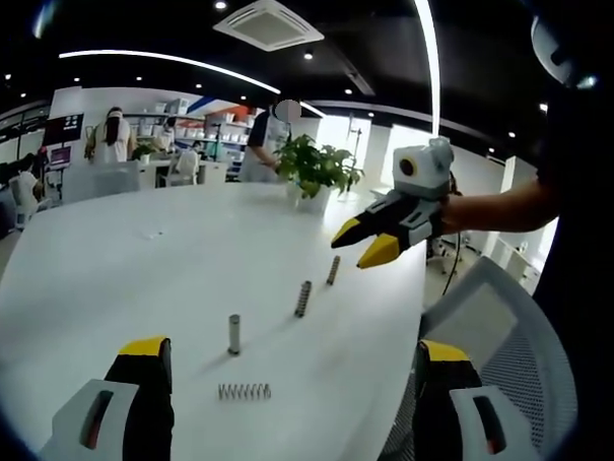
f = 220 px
Find the distance between pixel (206,356) and the camera. Use cm. -> 19.1 centimeters
Is pixel (145,126) or is pixel (376,378) the farther one from the camera? -> pixel (145,126)
Measure how far pixel (452,293) and pixel (145,126) are from each other. Use cm. -> 539.5 centimeters
Depth reading at pixel (285,378), in cm? -> 19.1 centimeters
What's the distance from my viewpoint to pixel (452,293), in cm? -> 32.3 centimeters
I want to know how far pixel (295,61) is from the camera. Use cm. -> 346.5 centimeters
